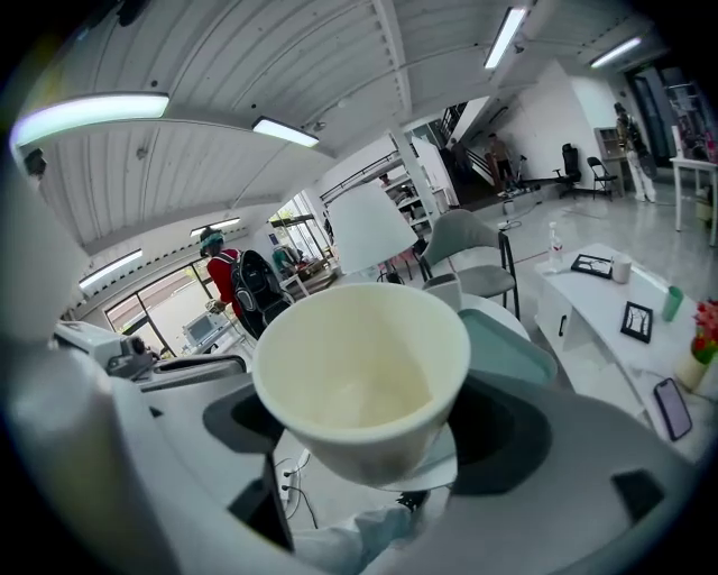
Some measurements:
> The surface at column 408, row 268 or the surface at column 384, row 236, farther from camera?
Looks like the surface at column 408, row 268.
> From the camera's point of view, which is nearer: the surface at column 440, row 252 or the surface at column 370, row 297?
Looks like the surface at column 370, row 297.
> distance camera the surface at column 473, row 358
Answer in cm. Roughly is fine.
Roughly 26 cm.
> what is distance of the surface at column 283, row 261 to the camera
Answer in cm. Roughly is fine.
The depth is 485 cm.
